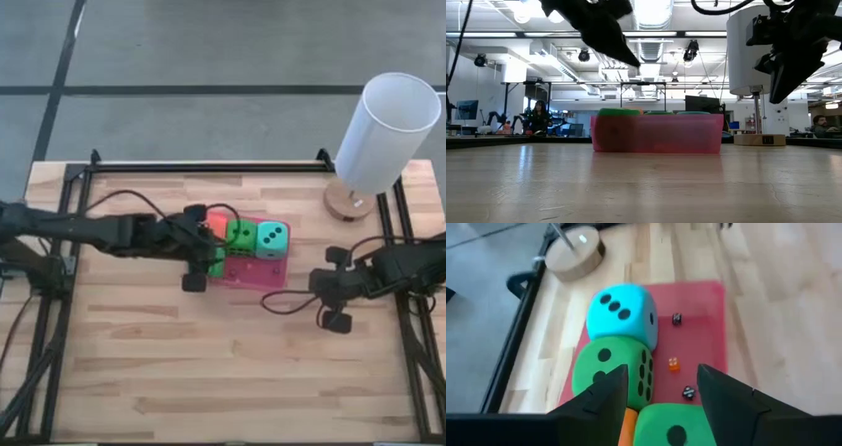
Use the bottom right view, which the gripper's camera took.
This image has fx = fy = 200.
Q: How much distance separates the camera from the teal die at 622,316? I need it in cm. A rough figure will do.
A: Around 25cm.
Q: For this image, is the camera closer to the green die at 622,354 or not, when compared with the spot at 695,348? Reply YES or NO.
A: YES.
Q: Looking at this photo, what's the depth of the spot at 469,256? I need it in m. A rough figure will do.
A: About 2.90m from the camera.
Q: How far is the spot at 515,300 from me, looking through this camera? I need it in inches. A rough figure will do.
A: About 82in.
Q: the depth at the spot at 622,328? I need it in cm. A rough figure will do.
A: Around 24cm.
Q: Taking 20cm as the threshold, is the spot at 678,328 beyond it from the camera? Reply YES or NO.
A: YES.
